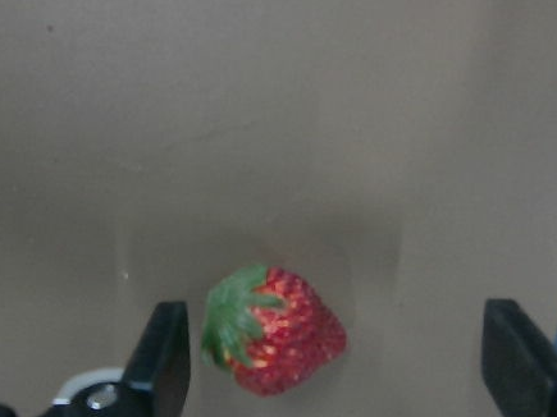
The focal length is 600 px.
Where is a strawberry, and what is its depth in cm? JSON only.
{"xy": [269, 330], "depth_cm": 14.2}
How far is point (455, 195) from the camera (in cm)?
15.7
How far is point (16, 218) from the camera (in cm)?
15.8
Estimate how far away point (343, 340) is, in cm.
16.3
